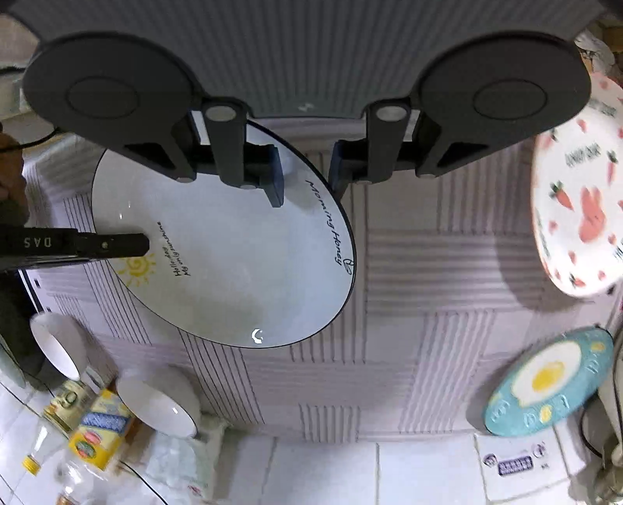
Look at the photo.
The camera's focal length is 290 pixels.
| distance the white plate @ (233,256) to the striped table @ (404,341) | 7 inches |
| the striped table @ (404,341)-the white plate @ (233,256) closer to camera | the white plate |
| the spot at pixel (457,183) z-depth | 8 inches |
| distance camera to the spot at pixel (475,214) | 8 inches |
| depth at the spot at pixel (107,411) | 13 inches |
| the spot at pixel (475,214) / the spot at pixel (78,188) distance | 17 inches |
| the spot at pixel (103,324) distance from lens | 14 inches |
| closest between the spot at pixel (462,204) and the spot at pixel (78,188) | the spot at pixel (462,204) |
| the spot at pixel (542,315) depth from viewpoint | 9 inches |
